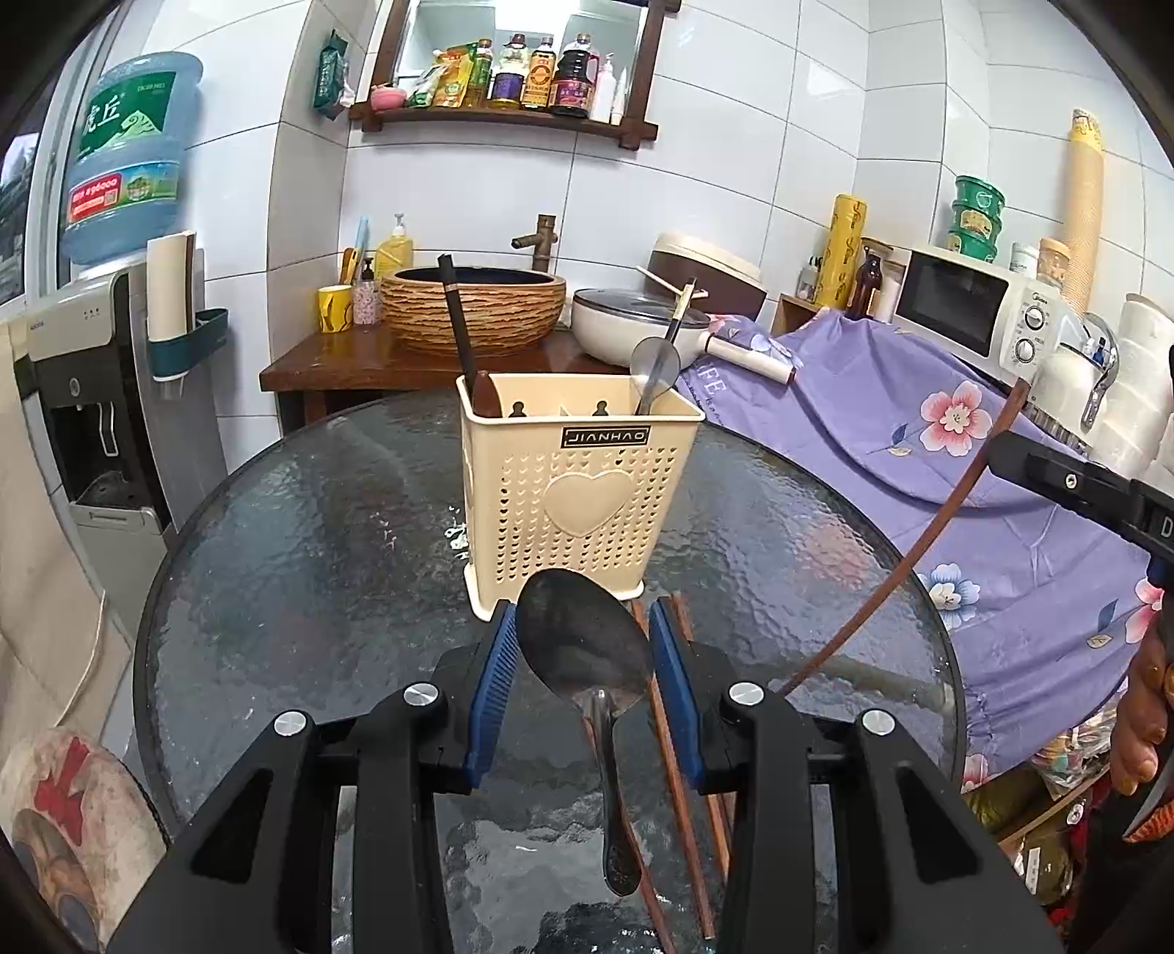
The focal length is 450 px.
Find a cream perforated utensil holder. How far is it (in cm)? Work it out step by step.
Position in the image: (580, 500)
Opposite edges: (464, 498), (674, 489)
Size in pixels = √((674 - 464)² + (498 - 489)²) = 210 px
Actual size ≈ 13.3 cm
Depth = focal length × actual size / size in pixels = 450 × 13.3 / 210 = 28.5 cm
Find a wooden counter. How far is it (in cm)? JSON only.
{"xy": [353, 368], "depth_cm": 69.7}
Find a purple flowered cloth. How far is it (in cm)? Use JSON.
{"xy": [918, 441], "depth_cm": 70.3}
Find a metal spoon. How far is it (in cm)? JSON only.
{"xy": [580, 646], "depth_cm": 12.3}
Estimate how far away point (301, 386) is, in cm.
68.1
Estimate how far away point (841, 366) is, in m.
0.913
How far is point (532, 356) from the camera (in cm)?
85.2
